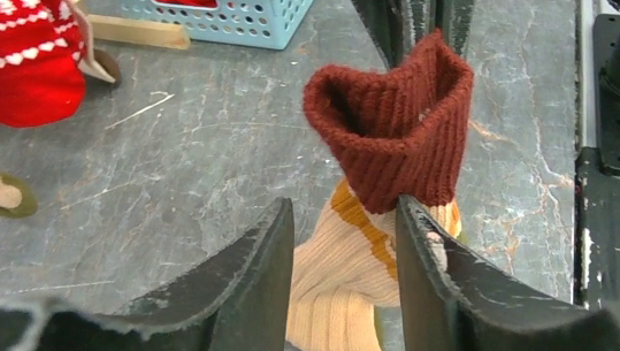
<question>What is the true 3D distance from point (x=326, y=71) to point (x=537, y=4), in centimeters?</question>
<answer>Best guess: 48.1cm.</answer>
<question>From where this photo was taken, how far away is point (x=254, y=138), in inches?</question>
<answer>Depth: 17.4in.</answer>
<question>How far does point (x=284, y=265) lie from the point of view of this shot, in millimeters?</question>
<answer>Roughly 126mm from the viewpoint.</answer>
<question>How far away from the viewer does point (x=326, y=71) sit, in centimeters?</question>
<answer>11.4cm or so.</answer>
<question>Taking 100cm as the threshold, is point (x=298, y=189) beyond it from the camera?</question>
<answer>Nope.</answer>
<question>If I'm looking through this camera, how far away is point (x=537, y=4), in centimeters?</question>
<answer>50.0cm or so.</answer>
